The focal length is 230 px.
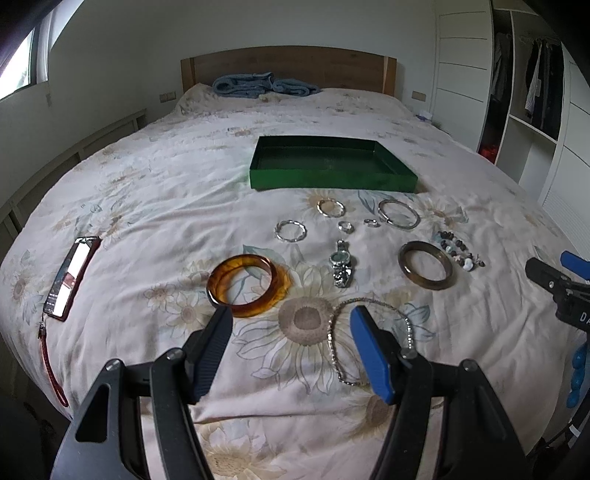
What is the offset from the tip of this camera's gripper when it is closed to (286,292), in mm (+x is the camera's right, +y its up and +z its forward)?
(-5, -9, 91)

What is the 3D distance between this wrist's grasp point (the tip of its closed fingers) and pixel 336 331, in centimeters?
7.8

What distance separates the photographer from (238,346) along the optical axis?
18.2cm

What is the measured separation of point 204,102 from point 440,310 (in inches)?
65.72

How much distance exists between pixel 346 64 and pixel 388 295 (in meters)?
2.014

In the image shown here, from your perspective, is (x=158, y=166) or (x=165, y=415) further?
(x=158, y=166)

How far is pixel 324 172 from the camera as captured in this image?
1.144 ft

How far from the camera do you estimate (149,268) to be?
9.50 inches

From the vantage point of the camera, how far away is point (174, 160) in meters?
0.497

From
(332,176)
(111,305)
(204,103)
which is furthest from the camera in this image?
(204,103)

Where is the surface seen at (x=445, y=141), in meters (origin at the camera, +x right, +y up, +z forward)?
(0.692, 0.484, 0.769)

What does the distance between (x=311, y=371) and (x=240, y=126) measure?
0.815m

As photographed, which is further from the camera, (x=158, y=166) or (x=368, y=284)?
(x=158, y=166)

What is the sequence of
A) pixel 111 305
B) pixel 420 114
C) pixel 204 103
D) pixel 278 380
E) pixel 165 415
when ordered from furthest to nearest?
1. pixel 420 114
2. pixel 204 103
3. pixel 111 305
4. pixel 278 380
5. pixel 165 415

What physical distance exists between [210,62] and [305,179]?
74.20 inches

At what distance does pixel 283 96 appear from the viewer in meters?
1.319

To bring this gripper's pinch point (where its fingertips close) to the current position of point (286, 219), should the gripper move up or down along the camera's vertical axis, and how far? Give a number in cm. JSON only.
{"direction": "up", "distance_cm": 7.5}

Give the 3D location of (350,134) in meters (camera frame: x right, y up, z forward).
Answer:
(0.188, 0.370, 0.651)

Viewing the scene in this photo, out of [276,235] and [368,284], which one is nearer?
[368,284]

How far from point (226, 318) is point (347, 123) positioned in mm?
896

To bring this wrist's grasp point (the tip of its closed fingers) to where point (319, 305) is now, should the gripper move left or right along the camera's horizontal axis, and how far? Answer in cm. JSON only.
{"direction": "right", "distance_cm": 2.5}

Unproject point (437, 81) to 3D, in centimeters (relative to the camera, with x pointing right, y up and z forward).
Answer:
(143.2, 164.7, 142.0)

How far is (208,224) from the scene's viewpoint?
298 millimetres

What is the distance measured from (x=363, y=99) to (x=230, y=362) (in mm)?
1681

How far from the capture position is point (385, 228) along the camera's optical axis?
0.295m

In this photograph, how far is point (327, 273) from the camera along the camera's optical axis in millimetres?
240

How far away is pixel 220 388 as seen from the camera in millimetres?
160
